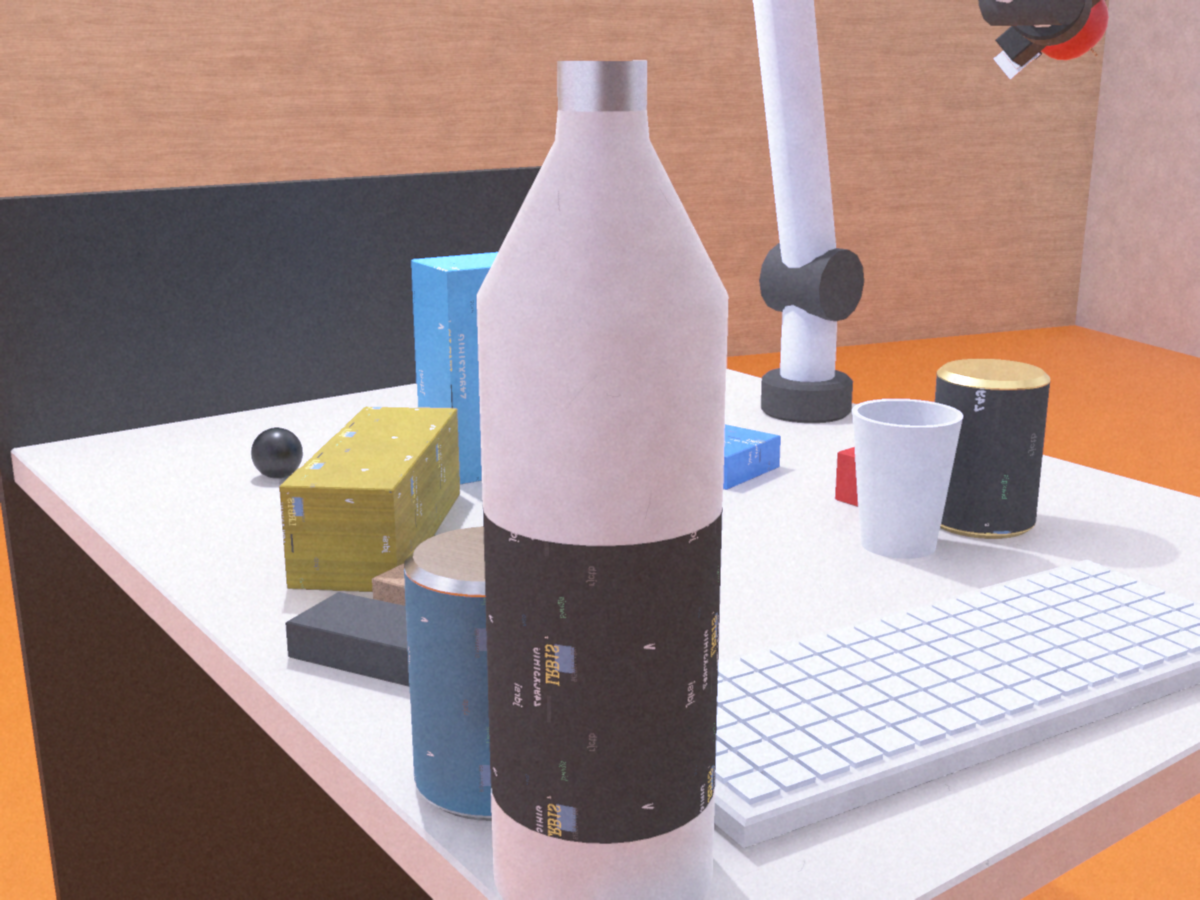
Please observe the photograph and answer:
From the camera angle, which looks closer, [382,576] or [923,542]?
[382,576]

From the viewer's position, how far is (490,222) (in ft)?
4.32

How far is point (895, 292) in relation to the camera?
4355 millimetres

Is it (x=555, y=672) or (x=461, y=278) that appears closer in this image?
(x=555, y=672)

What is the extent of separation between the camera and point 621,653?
449 mm

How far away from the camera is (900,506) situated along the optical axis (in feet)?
2.73

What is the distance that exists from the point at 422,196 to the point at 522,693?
87.7 centimetres

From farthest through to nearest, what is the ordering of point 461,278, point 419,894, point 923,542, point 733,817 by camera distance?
point 419,894, point 461,278, point 923,542, point 733,817

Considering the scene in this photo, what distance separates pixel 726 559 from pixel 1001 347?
370.8 cm

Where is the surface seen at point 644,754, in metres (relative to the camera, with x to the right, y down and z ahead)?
(0.016, 0.108, 0.463)

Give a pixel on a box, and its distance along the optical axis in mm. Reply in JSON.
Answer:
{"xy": [369, 497], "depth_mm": 777}

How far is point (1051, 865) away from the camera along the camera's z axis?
55.8 centimetres

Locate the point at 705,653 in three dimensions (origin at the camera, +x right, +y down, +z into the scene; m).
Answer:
(0.038, 0.074, 0.471)

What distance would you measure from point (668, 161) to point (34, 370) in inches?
119.36

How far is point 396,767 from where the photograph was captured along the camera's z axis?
598 millimetres

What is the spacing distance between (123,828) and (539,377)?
987 mm

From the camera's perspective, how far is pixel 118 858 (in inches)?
48.56

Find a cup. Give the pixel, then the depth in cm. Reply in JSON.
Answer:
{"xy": [903, 473], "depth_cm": 82.5}

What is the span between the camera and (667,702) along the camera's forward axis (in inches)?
18.16
